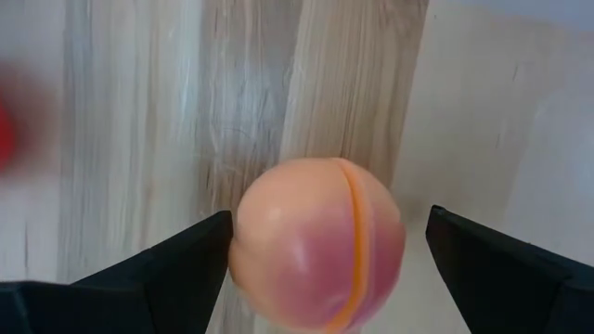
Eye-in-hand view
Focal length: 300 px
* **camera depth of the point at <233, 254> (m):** 0.092
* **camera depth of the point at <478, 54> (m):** 0.106
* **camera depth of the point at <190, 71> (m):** 0.113
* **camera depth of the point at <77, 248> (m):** 0.126
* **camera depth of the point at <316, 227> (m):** 0.080
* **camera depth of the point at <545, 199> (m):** 0.112
